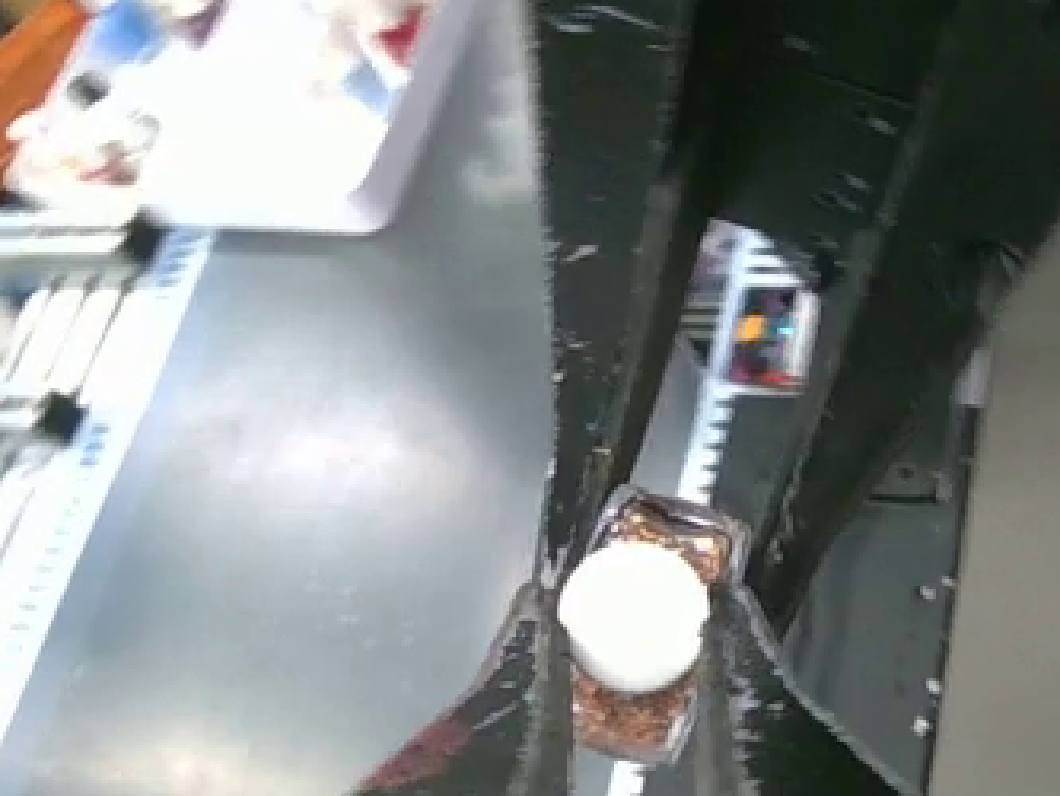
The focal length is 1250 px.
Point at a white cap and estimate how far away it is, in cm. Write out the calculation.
Location: (635, 600)
Edges: (633, 542), (633, 692)
Span in pixels = 692 - 542 = 150 px
Real span ≈ 1.6 cm
Depth = focal length * real span / span in pixels = 1250 * 1.6 / 150 = 13.3 cm
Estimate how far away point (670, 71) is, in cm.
13.4
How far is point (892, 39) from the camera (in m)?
0.15
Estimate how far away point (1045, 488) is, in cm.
52.3
